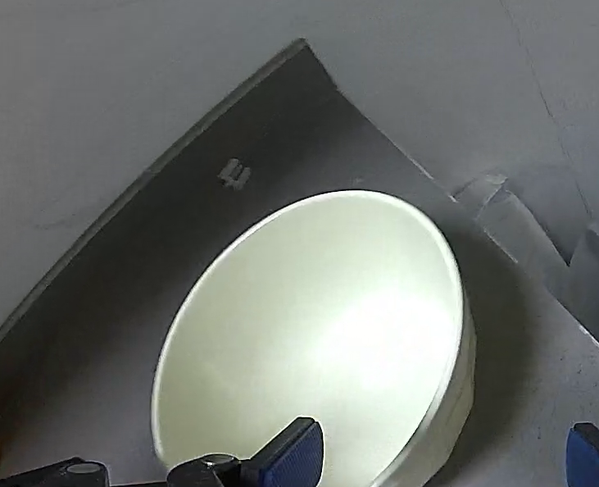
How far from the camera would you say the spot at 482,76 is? approx. 53.2 cm
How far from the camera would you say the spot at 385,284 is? approx. 28.5 cm
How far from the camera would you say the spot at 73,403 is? approx. 45.2 cm
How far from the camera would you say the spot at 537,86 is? approx. 55.6 cm
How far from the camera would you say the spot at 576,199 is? approx. 66.4 cm
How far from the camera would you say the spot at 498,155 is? approx. 59.0 cm
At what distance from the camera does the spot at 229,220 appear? approx. 45.4 cm
